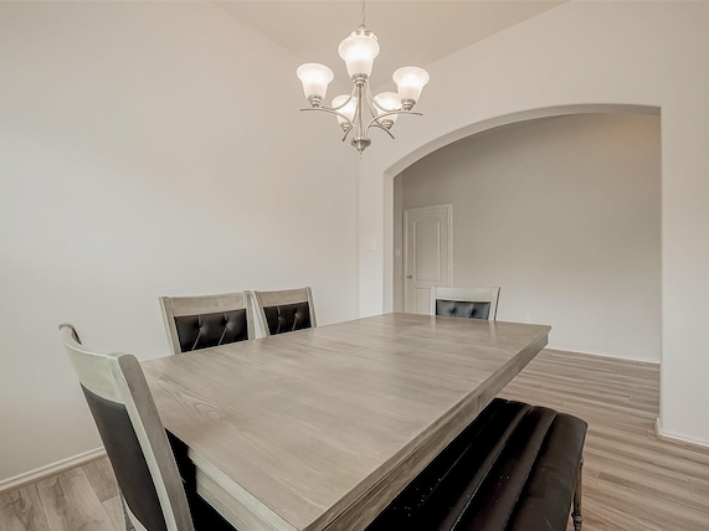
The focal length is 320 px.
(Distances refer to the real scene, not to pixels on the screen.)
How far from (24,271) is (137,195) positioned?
28.0 inches

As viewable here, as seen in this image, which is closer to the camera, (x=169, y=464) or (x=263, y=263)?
(x=169, y=464)

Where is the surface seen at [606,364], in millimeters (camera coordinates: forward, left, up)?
(3692, -2776, -1091)

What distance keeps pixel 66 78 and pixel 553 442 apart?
2922 millimetres

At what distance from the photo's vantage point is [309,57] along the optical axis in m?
3.11

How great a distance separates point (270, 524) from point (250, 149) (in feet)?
8.84

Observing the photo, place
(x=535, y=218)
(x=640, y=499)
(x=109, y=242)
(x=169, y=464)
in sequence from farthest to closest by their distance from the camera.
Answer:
(x=535, y=218) → (x=109, y=242) → (x=640, y=499) → (x=169, y=464)

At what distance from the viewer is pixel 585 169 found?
4113mm

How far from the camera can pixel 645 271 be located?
148 inches

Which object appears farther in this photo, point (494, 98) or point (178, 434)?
point (494, 98)

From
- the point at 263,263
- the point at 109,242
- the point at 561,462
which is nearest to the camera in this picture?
the point at 561,462

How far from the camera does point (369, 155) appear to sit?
3767 millimetres

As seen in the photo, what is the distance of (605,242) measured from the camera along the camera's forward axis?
13.1 feet

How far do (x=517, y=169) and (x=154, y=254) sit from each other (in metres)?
4.55

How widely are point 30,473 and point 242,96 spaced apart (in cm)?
279

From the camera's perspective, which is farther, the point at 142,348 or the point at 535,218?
the point at 535,218

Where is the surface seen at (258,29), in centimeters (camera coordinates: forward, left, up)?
(273, 82, 201)

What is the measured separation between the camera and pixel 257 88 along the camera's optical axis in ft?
9.02

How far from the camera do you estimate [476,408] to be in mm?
925

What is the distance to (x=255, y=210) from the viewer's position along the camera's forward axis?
272 centimetres

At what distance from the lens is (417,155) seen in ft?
11.5

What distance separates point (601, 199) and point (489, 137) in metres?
1.65

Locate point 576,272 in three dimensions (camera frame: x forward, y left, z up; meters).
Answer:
(4.18, -2.78, -0.09)
